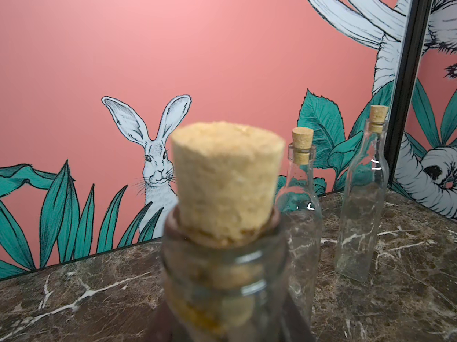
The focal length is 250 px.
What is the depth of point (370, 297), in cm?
39.0
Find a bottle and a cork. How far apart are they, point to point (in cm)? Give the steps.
Bottle: at (366, 176), depth ~ 36.4 cm
Cork: at (227, 156), depth ~ 5.4 cm
Offset across the image ~ 20.9 cm
Depth offset = 36.4 - 5.4 = 31.0 cm
Total distance = sqrt(offset across the image**2 + depth offset**2) = sqrt(20.9**2 + 31.0**2) = 37.4 cm
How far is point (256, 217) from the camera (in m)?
0.061
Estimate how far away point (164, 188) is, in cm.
54.2
